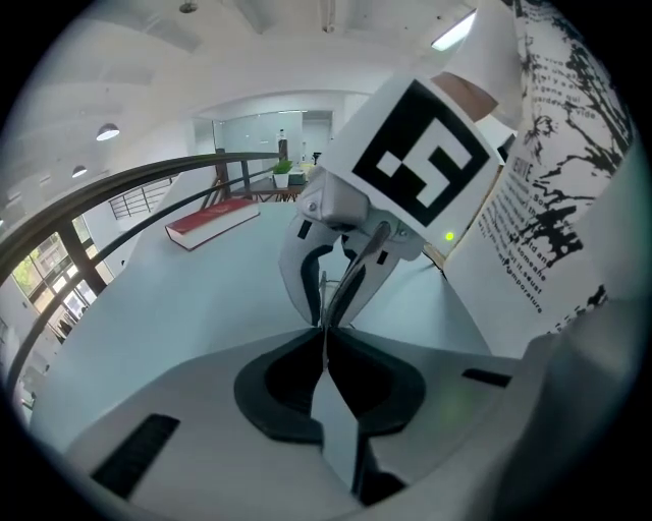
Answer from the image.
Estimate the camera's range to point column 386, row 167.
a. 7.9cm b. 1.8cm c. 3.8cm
a
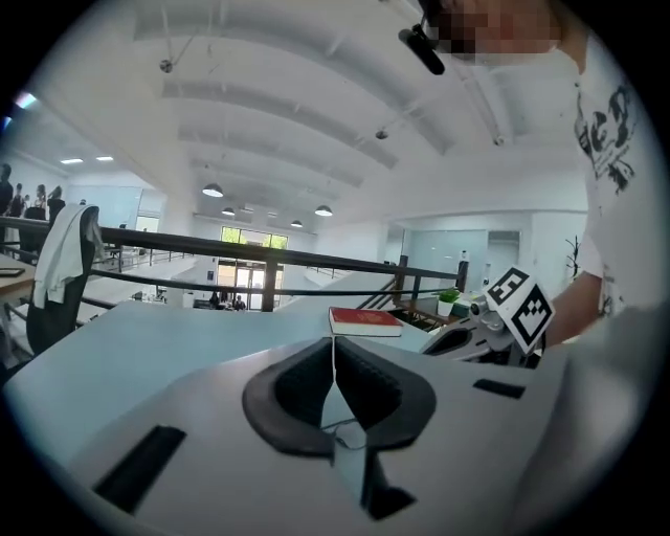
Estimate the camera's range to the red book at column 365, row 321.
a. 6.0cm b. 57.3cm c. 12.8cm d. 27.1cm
b
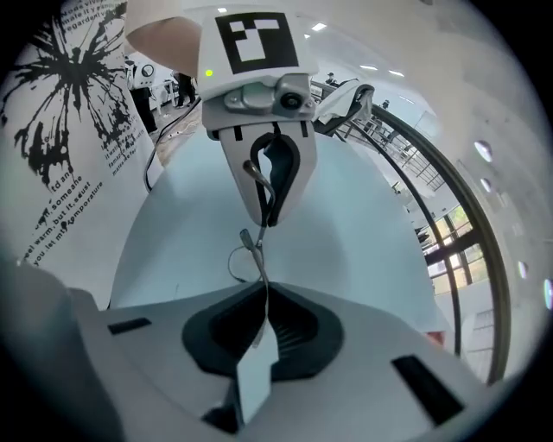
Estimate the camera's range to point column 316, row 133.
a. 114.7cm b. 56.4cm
b
